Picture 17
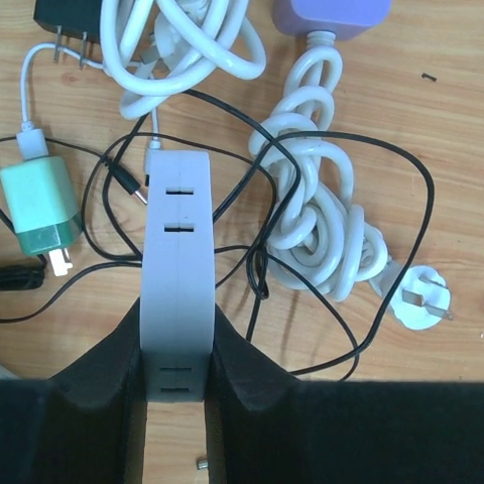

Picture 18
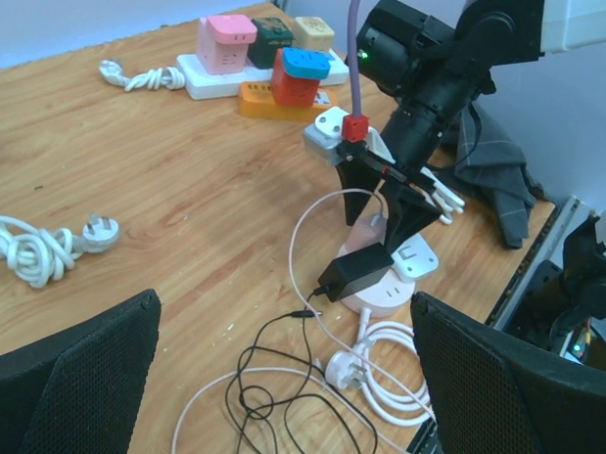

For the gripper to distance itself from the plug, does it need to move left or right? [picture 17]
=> Right
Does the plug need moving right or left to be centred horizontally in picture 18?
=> Right
